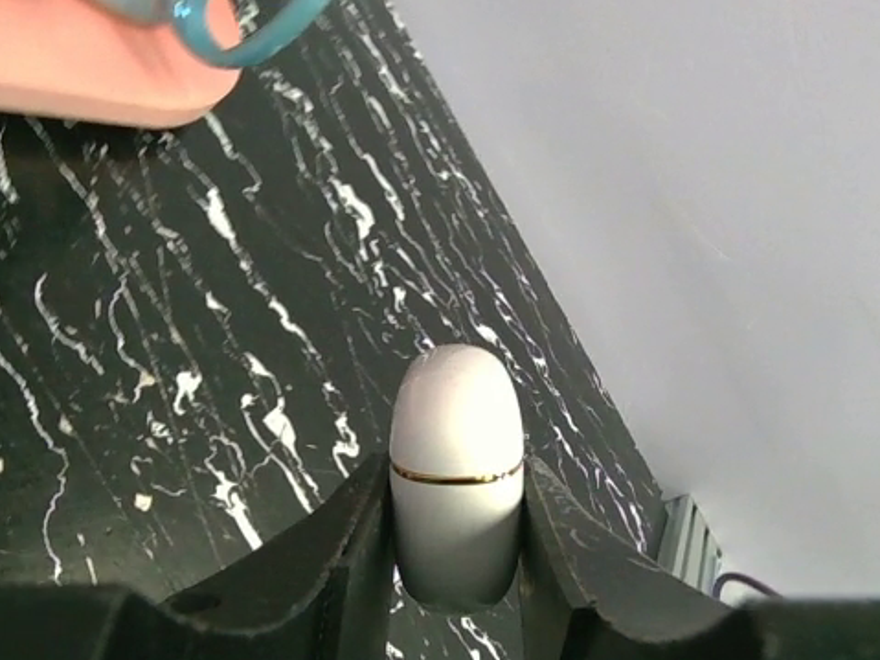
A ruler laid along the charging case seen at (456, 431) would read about 4.6 cm.
